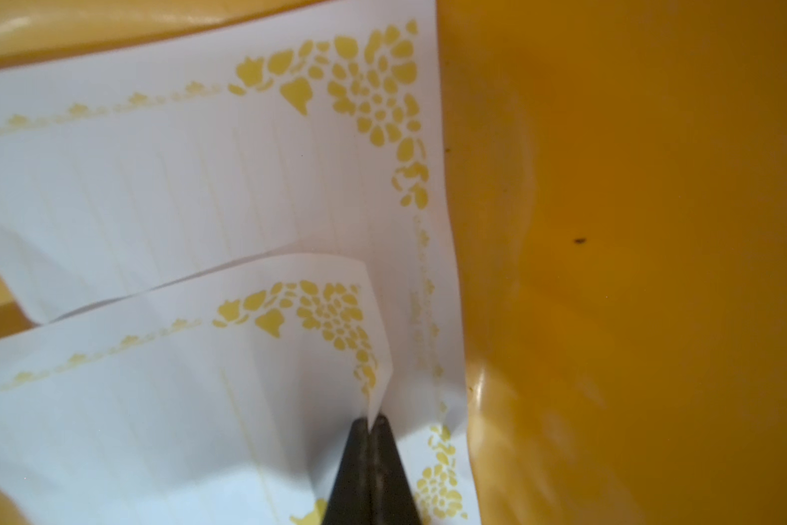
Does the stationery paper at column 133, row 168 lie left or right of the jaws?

left

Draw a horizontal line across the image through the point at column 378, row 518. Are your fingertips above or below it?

above

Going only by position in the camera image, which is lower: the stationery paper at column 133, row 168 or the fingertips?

the fingertips

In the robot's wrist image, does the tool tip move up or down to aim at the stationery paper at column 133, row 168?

up

